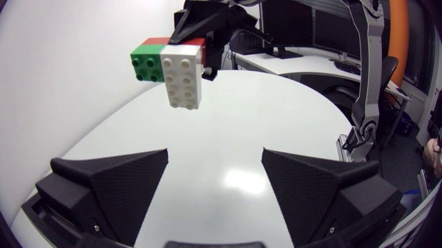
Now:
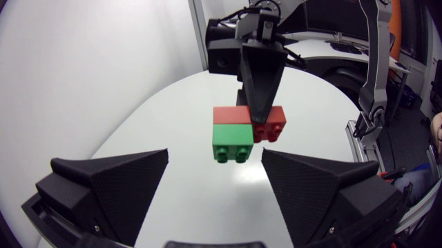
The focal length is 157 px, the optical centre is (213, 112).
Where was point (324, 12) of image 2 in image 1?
[332, 31]
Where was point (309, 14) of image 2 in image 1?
[316, 31]
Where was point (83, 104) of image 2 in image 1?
[85, 90]
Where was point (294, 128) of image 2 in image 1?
[288, 139]
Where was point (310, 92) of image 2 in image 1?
[307, 106]
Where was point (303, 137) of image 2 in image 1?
[294, 147]
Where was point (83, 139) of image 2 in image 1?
[79, 124]
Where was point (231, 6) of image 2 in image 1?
hidden
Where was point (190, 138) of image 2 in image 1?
[183, 136]
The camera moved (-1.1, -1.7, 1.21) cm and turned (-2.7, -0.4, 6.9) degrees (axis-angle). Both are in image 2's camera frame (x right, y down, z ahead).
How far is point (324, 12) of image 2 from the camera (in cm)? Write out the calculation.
In image 1: (332, 31)
Lens distortion: too large to triangulate
Depth by eye ~ 99.1 cm
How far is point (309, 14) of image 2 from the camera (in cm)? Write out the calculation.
In image 1: (316, 31)
Lens distortion: too large to triangulate
Depth by eye ~ 106.1 cm
